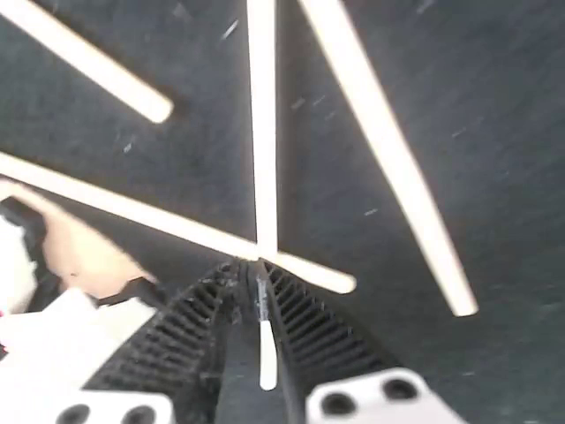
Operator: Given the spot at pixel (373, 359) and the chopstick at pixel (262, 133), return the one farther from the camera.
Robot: That would be the chopstick at pixel (262, 133).
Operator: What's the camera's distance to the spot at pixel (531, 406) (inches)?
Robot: I'd estimate 6 in.
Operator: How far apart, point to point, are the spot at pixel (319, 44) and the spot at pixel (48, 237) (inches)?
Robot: About 4 in, straight-line.
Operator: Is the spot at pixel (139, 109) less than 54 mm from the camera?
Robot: No
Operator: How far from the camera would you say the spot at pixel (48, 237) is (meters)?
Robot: 0.14 m or so.
